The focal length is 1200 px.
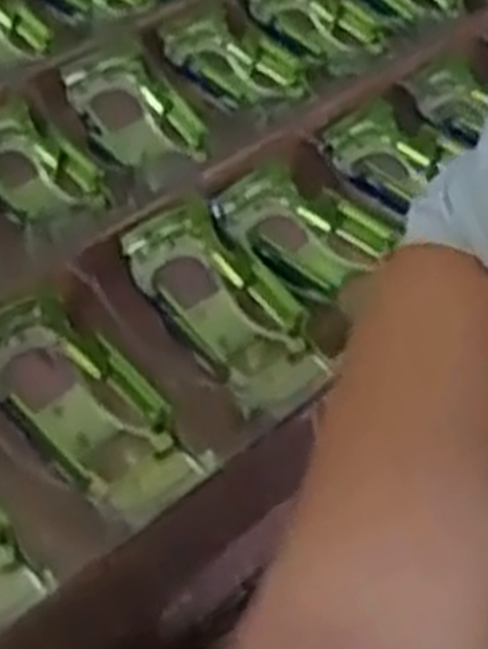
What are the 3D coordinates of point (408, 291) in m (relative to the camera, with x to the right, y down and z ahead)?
(0.054, -0.011, 0.394)

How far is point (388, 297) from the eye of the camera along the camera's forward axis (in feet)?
1.312

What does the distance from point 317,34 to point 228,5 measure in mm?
64

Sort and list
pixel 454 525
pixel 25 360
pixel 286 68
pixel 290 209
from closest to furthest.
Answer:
pixel 454 525 → pixel 25 360 → pixel 290 209 → pixel 286 68

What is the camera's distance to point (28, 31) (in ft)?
2.625

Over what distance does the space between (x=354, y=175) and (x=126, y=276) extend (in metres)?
0.159

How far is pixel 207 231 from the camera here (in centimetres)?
62.0

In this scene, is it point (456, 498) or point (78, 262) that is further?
point (78, 262)

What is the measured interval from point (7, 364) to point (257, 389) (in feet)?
0.400

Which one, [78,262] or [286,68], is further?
[286,68]

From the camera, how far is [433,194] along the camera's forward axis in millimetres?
427

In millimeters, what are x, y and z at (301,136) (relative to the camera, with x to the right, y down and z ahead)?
(33, -108, 681)

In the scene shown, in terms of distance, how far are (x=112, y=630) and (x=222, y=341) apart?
16.2cm

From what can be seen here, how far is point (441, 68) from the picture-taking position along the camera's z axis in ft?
2.445

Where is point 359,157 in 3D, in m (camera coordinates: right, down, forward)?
(0.069, -0.100, 0.713)

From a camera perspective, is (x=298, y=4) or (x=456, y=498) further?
(x=298, y=4)

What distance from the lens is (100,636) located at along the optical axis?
504mm

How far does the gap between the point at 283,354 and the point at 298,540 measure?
0.258 metres

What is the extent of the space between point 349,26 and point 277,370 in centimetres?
31.7

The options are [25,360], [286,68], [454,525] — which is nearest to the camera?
[454,525]

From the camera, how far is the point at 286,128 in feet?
2.250

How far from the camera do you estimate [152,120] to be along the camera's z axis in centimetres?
72.7

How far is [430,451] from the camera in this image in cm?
34.8
